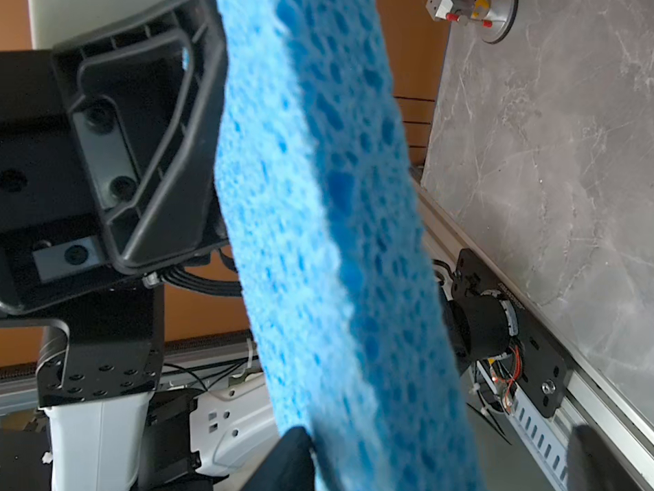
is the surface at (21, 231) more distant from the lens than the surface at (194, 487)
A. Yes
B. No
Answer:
B.
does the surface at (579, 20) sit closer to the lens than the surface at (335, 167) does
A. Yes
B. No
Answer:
B.
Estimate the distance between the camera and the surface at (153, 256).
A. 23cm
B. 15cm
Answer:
B.
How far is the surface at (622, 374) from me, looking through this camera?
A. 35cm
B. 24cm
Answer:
A.
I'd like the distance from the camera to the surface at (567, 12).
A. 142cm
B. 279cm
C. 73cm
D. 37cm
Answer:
D.
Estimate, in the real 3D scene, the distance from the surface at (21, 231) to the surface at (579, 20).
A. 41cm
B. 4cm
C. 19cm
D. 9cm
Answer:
A.
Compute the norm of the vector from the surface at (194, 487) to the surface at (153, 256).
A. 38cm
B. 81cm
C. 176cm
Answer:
A.
